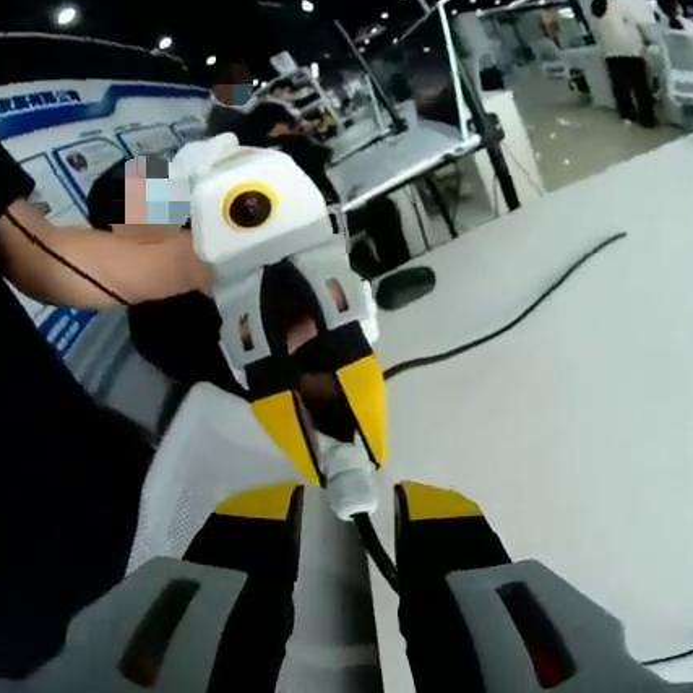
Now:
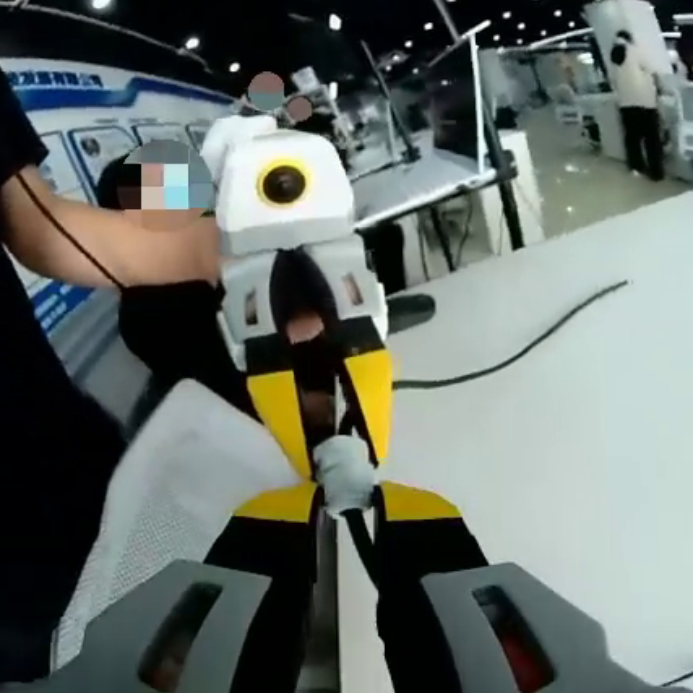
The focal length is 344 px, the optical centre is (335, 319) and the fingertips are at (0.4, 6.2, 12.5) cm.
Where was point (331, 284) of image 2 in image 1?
[317, 293]
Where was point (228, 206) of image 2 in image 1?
[201, 236]
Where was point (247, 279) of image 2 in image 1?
[236, 305]
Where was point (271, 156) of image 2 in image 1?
[234, 182]
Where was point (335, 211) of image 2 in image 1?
[309, 220]
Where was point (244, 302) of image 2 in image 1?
[238, 327]
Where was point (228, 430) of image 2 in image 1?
[246, 427]
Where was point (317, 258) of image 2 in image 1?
[301, 267]
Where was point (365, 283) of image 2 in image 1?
[350, 286]
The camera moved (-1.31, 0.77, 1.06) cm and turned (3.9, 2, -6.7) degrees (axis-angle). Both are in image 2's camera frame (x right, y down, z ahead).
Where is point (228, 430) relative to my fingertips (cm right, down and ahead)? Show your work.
In image 1: (246, 427)
Lens distortion: too large to triangulate
Depth by eye ≈ 32.4 cm
Right of the camera ≈ -10.9 cm
Down from the camera ≈ 11.3 cm
Offset = (right, down, depth) − fingertips = (-10.9, 11.3, 32.4) − (0.4, 6.2, 12.5) = (-11.3, 5.1, 19.9) cm
If I closed now, would that point be between the fingertips? no
